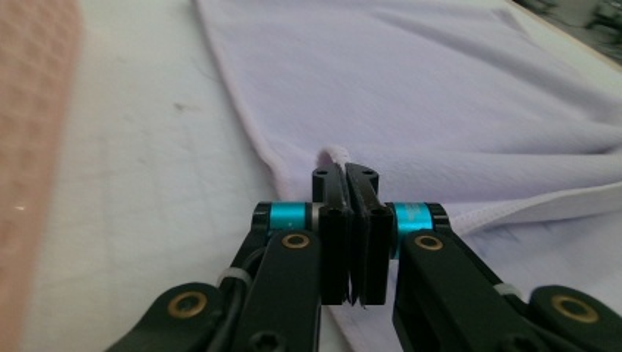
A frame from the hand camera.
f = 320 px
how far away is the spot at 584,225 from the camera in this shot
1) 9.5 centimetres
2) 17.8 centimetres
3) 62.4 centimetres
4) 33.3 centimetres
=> 2
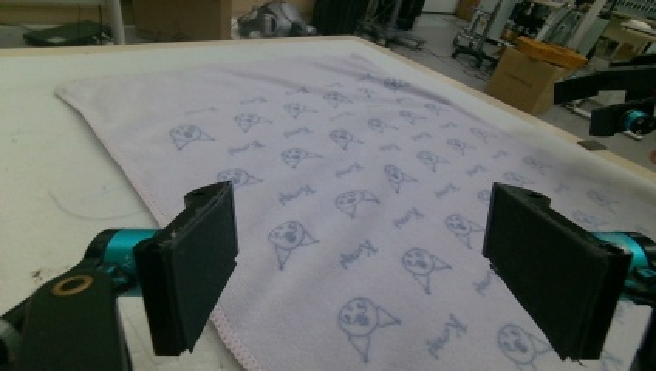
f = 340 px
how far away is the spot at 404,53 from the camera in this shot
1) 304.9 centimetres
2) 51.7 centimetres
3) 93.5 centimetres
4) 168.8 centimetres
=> 1
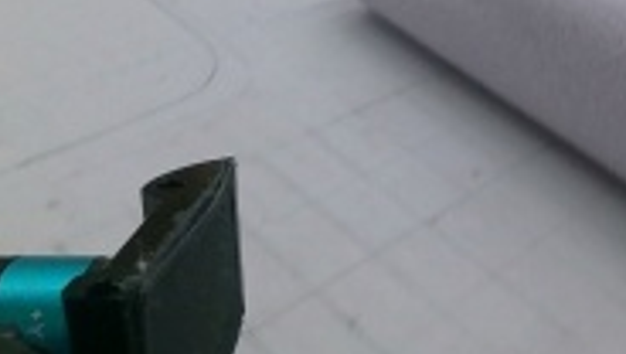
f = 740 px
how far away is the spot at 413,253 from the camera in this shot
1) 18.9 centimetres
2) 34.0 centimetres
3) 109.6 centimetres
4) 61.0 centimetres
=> 1
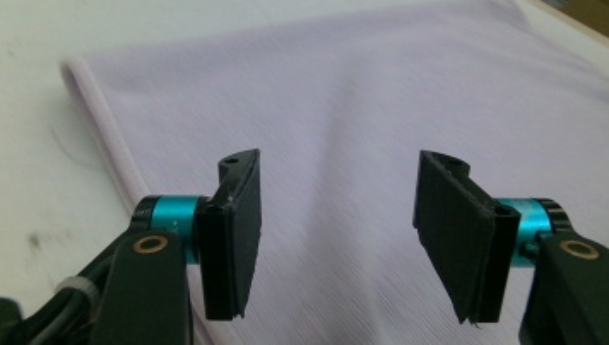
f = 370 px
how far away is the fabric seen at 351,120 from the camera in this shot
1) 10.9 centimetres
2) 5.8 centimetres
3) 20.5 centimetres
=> 3
